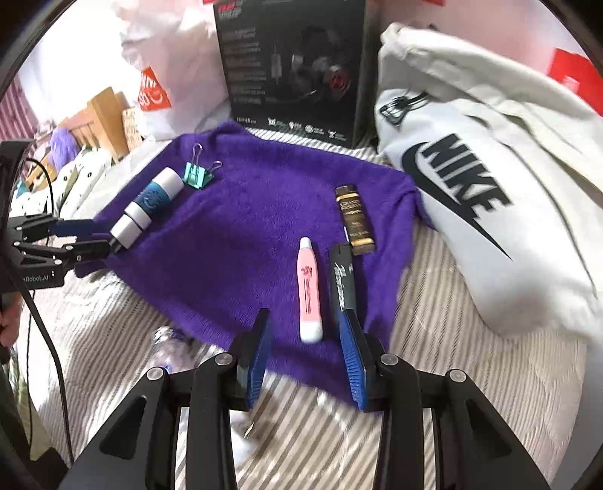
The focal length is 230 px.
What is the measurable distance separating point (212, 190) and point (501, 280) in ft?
1.01

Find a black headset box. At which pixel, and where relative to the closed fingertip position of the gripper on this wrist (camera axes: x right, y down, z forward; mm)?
(293, 68), offset (-18, -276, 94)

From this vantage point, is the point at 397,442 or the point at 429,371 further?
the point at 429,371

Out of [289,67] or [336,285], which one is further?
[289,67]

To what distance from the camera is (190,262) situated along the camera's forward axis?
8.07 inches

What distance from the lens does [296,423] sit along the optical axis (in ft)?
0.45

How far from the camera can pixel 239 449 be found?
111mm

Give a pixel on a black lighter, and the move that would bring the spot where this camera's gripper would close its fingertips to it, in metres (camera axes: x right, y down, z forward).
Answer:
[342, 278], offset (0.026, -0.019, 0.049)

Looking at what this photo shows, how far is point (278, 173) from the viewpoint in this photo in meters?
0.26

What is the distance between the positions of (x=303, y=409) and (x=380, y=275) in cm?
11.8

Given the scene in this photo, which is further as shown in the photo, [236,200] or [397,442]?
[236,200]

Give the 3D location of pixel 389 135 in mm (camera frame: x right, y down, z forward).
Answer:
(96, -142, 232)

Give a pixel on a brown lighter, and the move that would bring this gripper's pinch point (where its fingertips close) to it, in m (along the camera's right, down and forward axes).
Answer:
(355, 220), offset (0.044, -0.070, 0.082)

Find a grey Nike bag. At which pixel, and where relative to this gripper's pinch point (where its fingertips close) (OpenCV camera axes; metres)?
[482, 181], offset (0.135, -0.095, 0.006)

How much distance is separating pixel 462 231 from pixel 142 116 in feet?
1.67

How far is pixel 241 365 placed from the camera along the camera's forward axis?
73mm

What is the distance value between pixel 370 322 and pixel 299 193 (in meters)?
0.16

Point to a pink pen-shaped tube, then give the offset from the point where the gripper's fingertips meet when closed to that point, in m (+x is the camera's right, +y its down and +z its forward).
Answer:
(310,290), offset (0.002, -0.011, 0.047)

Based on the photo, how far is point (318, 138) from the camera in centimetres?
30.8

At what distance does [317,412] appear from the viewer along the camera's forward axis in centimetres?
14.2

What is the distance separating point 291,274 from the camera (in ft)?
0.65

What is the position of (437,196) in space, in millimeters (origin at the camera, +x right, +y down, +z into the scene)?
(120, -55, 184)
